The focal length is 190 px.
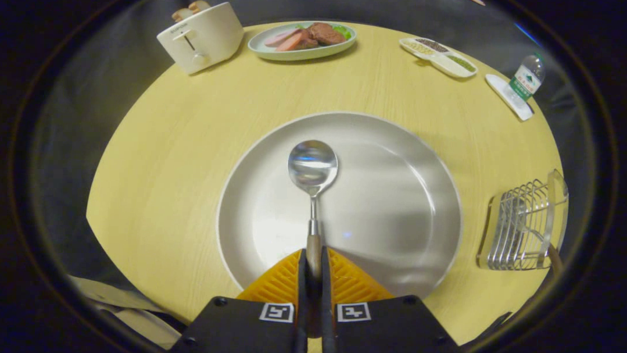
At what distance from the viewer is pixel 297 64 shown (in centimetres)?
25.5

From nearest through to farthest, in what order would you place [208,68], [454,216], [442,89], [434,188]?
1. [454,216]
2. [434,188]
3. [442,89]
4. [208,68]

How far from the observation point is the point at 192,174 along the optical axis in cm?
19.6

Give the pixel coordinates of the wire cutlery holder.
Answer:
(523, 226)

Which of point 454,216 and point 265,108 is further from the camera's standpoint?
point 265,108

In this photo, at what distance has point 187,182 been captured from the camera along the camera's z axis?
19.3cm

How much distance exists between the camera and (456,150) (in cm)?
17.8

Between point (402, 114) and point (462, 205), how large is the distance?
13.9 cm

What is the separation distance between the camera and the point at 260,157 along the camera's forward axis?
164 millimetres

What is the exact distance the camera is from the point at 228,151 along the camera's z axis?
0.660 ft

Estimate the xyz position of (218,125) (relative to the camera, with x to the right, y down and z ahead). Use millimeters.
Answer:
(-124, -77, 219)

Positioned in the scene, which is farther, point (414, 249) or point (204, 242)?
point (204, 242)

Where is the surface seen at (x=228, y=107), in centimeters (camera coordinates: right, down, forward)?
(-11.8, -10.9, 23.0)

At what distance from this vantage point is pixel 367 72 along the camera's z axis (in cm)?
23.9

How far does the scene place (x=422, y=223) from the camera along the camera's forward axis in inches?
5.68

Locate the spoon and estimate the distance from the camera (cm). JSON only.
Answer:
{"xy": [312, 168], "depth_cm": 16.4}

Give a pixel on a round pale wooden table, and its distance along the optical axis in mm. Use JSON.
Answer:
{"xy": [186, 139], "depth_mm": 219}

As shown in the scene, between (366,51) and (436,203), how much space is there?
1.042ft

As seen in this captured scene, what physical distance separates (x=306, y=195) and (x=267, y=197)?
36 millimetres

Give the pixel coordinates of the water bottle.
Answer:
(527, 78)

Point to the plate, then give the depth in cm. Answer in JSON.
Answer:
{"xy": [407, 197], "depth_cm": 15.5}

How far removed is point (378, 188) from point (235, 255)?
14.0cm
